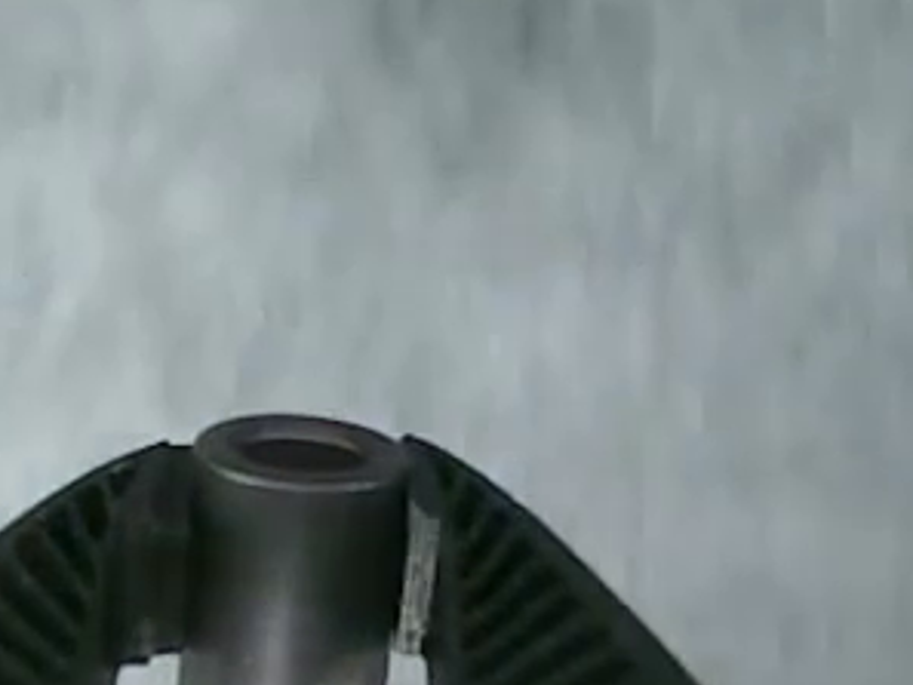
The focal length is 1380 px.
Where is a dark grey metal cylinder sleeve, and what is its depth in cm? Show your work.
Position in the image: (284, 631)
Edges: (185, 640), (387, 654)
Size in the image = √((387 − 185)² + (654 − 640)²) = 202 px
Physical size ≈ 1.8 cm
Distance = focal length × physical size ÷ size in the image = 1380 × 1.8 ÷ 202 = 12.3 cm
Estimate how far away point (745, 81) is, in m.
0.164
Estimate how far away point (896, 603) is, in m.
0.191
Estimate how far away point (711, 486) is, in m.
0.185
